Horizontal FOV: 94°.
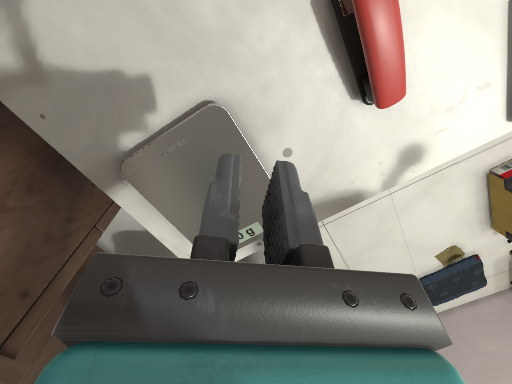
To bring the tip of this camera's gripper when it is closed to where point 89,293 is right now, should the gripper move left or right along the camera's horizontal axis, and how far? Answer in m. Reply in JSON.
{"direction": "left", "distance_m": 0.036}

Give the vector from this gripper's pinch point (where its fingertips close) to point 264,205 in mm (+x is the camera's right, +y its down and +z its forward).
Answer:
(7, 12, 6)

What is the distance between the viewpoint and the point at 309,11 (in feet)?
0.836

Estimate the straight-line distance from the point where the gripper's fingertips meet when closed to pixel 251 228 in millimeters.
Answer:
261

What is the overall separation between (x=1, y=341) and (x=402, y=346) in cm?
35.0

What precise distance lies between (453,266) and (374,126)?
74.73 inches

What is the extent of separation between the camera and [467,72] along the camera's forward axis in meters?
0.300

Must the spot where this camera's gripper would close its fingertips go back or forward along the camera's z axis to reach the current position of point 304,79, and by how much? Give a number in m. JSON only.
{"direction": "forward", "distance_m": 0.159}

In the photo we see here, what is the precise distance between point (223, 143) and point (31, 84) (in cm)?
22.5

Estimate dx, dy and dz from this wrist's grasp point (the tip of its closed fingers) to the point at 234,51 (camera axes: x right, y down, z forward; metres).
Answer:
(-0.022, -0.155, 0.138)

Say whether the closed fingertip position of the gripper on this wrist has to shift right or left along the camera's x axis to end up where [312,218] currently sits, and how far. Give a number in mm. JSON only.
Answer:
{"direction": "right", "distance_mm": 24}

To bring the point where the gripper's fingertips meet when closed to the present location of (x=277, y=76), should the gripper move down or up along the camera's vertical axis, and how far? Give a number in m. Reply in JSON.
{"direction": "up", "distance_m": 0.135}

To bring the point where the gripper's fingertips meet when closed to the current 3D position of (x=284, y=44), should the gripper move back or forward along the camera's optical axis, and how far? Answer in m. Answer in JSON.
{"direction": "forward", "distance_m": 0.138}

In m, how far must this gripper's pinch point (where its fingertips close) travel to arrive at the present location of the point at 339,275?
0.073

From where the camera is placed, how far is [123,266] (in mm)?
60

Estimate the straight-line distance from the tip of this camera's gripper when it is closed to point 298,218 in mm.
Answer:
46

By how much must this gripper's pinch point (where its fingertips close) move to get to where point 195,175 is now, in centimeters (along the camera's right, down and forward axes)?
(-8.1, -1.9, 19.6)

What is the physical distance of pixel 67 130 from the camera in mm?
300

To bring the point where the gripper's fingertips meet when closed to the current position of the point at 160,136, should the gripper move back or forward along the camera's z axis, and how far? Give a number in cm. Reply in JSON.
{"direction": "forward", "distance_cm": 16.5}

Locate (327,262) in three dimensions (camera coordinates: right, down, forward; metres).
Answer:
(0.024, 0.023, 0.078)
